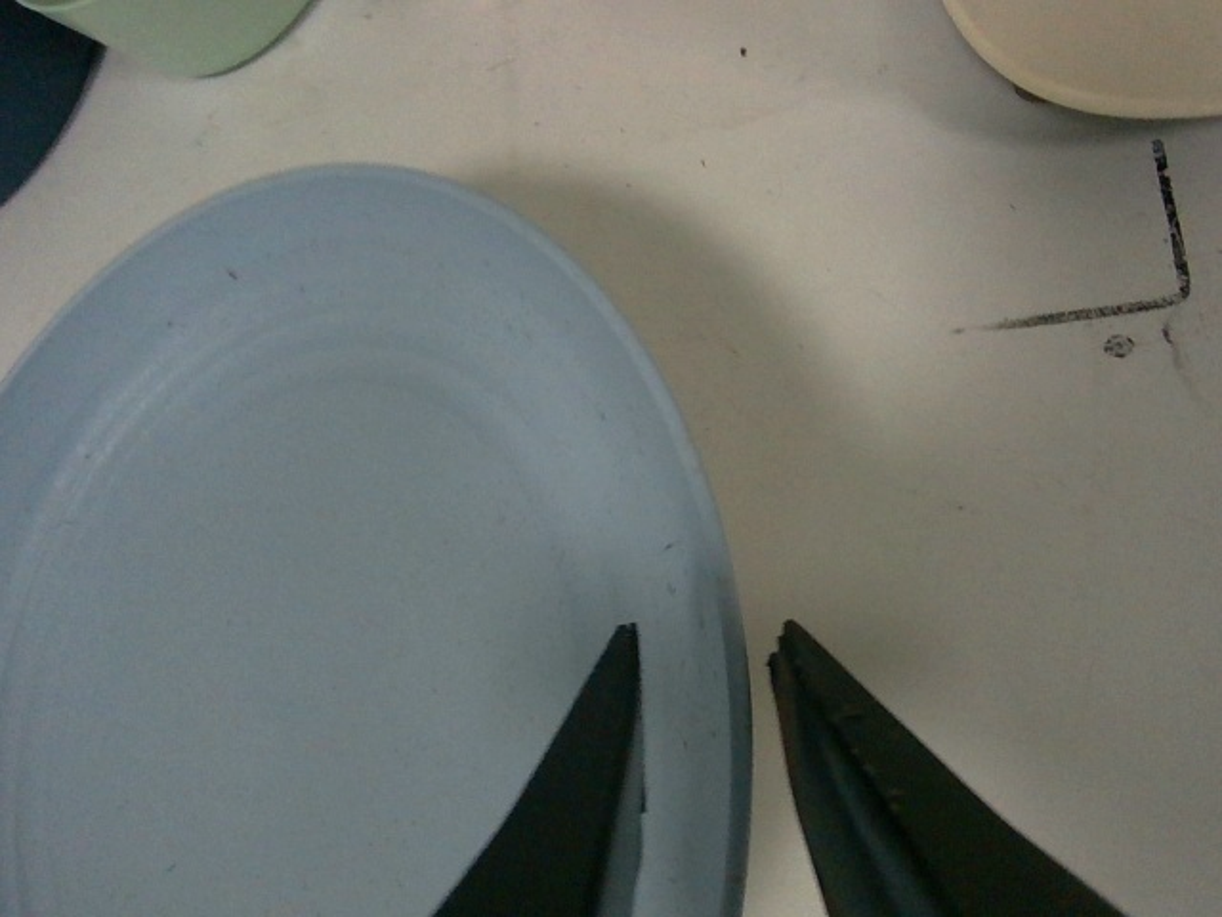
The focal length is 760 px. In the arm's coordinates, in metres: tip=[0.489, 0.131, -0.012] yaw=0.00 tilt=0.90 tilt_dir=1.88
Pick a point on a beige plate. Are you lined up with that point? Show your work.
Beige plate: pixel (1131, 58)
Where the gripper would land if it went straight down: (703, 648)
Error right in the picture ~ 0.075 m
Error up in the picture ~ 0.096 m
Picture right, in the arm's axes = (cos(yaw), sin(yaw)) = (cos(0.00), sin(0.00)) = (1.000, 0.000)
Picture up, in the arm's axes = (-sin(yaw), cos(yaw)) = (0.000, 1.000)
Move = error right * picture right + error up * picture up = 0.075 * (1.000, 0.000) + 0.096 * (0.000, 1.000) = (0.075, 0.096) m
Goal = tip + move = (0.489, 0.131) + (0.075, 0.096) = (0.564, 0.227) m
Length of the move = sqrt(0.075**2 + 0.096**2) = 0.122 m
Lined up (within 0.02 m)? 0.122 >= 0.02, so no
